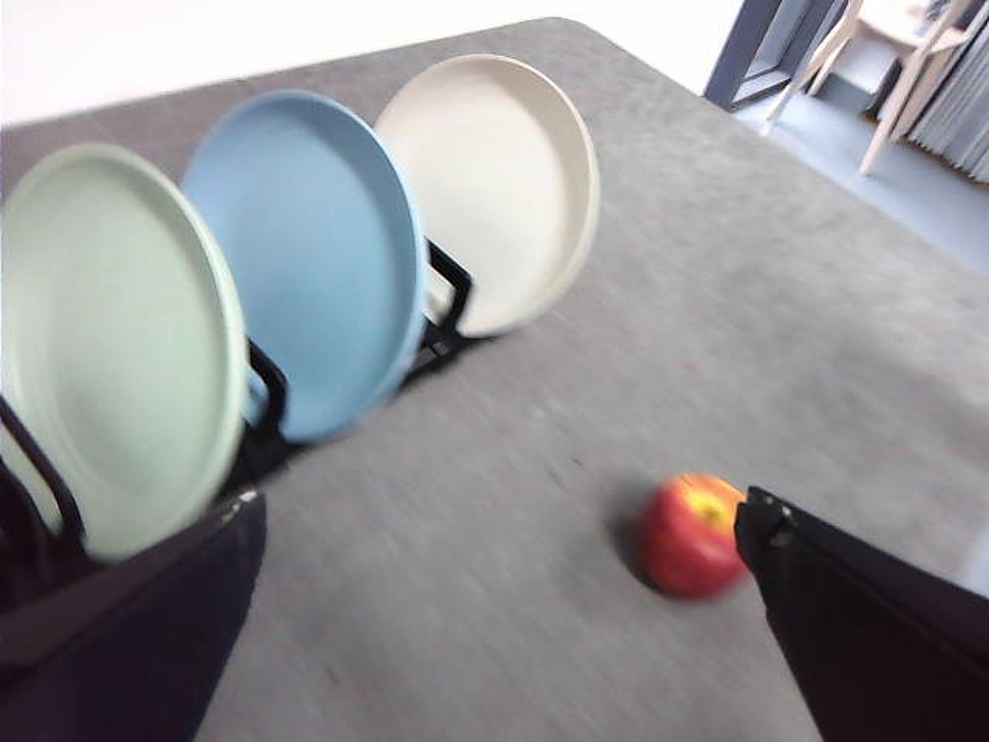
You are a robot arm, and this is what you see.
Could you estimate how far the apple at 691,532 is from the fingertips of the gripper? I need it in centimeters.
31.2cm
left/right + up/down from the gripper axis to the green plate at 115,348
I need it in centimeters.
left by 21.4cm and down by 5.1cm
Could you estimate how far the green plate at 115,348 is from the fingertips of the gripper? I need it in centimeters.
33.4cm
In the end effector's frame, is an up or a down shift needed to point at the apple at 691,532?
down
